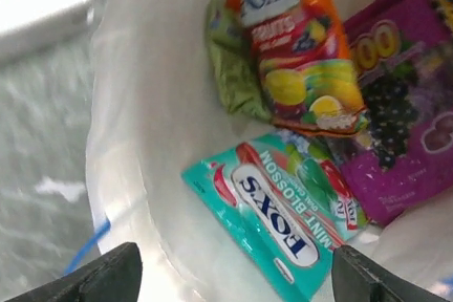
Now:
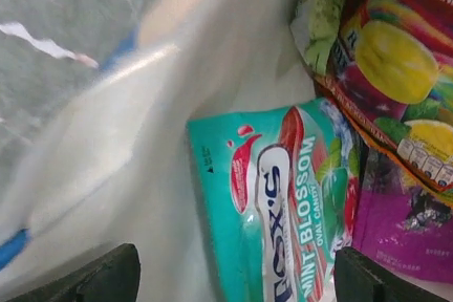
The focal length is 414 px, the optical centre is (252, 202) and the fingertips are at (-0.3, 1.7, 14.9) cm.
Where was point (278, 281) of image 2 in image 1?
[285, 237]
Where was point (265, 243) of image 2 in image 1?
[260, 218]
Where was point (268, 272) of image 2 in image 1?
[274, 234]
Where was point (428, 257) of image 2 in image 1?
[414, 181]
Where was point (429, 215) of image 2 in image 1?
[392, 154]
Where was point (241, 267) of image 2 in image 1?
[253, 237]
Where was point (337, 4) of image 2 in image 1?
[248, 80]
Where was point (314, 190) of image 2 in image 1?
[292, 180]
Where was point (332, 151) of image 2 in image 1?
[290, 152]
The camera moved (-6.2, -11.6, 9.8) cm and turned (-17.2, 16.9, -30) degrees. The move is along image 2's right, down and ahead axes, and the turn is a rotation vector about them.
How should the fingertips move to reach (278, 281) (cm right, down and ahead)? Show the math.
In image 1: (285, 237)
Lens distortion: small
With the camera's turn undone = (285, 237) rotated by (17.2, -16.9, 30) degrees = (176, 95)
Parallax in y = 95 - 281 = -186 px
Pixels from centre = 95 - 202 = -107 px
Depth = (focal length * move down - pixels from centre * move ahead) / parallax = (414 * (-11.6) - (-107) * 9.8) / (-186) = (-4802.4 - (-1048.6)) / (-186) = -3753.8 / (-186) = 20.2 cm
Right of the camera = (x - centre x) * depth / focal length = (278 - 252) * 20.2 / 414 = 1.3 cm
Down from the camera = (y - centre y) * depth / focal length = (281 - 202) * 20.2 / 414 = 3.9 cm
From the fingertips = (right, down, depth) - fingertips = (1.3, 3.9, 20.2) - (-0.3, 1.7, 14.9) = (1.6, 2.2, 5.3) cm
If I closed now, would that point be between the fingertips? no
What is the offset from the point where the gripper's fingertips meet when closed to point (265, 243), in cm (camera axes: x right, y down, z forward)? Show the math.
In image 1: (260, 218)
Lens distortion: small
With the camera's turn undone = (260, 218) rotated by (17.2, -16.9, 30) degrees = (162, 63)
Parallax in y = 63 - 243 = -180 px
Pixels from centre = 63 - 202 = -139 px
Depth = (focal length * move down - pixels from centre * move ahead) / parallax = (414 * (-11.6) - (-139) * 9.8) / (-180) = (-4802.4 - (-1362.2)) / (-180) = -3440.2 / (-180) = 19.1 cm
Right of the camera = (x - centre x) * depth / focal length = (265 - 252) * 19.1 / 414 = 0.6 cm
Down from the camera = (y - centre y) * depth / focal length = (243 - 202) * 19.1 / 414 = 1.9 cm
From the fingertips = (right, down, depth) - fingertips = (0.6, 1.9, 19.1) - (-0.3, 1.7, 14.9) = (0.9, 0.2, 4.2) cm
If I closed now, would that point be between the fingertips? no
